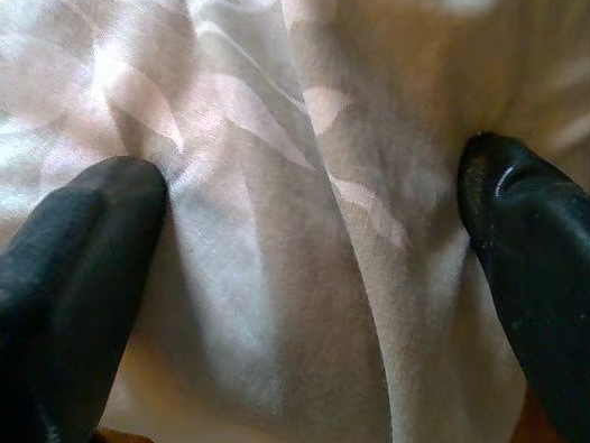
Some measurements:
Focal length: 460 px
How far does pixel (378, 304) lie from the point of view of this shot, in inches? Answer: About 3.1 inches
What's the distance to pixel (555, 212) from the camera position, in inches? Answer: About 2.6 inches
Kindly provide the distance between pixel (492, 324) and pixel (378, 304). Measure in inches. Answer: About 1.1 inches
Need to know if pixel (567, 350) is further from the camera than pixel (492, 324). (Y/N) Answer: N
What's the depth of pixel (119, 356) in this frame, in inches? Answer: About 3.1 inches
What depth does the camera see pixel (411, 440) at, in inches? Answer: About 3.3 inches
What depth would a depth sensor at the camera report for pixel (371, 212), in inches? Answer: About 3.1 inches
